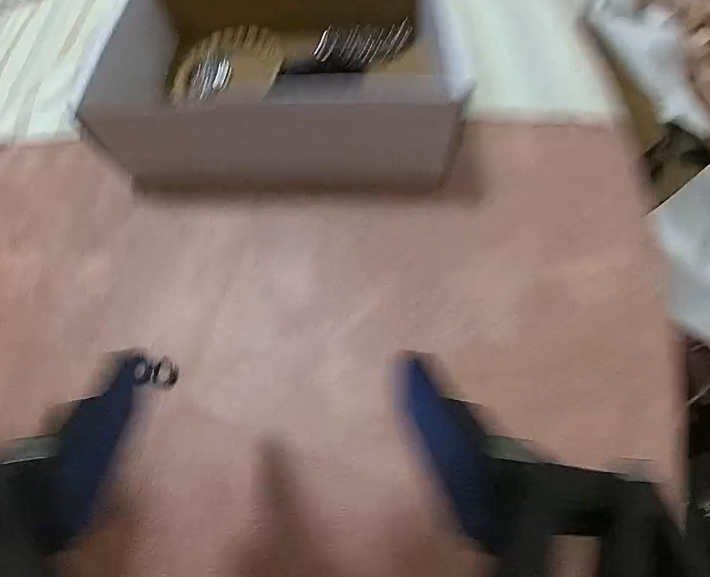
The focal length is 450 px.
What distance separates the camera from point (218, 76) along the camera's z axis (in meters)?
0.25

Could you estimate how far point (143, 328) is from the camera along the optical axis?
20.4 centimetres

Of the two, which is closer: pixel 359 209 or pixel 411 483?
pixel 411 483

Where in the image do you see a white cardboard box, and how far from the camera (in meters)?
[275,138], 0.189 meters

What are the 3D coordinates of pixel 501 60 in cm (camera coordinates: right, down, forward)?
(9.8, -13.8, 25.0)

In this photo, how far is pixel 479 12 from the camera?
26.6 centimetres

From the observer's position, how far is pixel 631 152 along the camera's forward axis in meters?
0.23

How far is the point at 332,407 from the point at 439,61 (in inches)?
6.55

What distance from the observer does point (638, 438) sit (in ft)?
0.60

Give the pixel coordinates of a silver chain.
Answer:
(363, 40)

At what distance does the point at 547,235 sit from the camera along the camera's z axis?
0.703 feet

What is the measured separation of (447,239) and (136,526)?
7.88 inches

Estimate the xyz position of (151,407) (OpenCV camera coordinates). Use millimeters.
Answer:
(-92, 57, 192)

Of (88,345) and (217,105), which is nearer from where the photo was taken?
(217,105)

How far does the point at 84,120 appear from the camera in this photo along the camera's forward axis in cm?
17.0

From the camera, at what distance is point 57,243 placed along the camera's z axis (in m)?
0.22

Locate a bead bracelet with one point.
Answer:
[230, 50]

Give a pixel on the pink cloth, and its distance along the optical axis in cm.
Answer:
(311, 301), 20.7 cm

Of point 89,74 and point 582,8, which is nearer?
point 89,74

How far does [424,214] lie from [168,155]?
0.424ft

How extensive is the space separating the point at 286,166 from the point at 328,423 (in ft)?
0.40
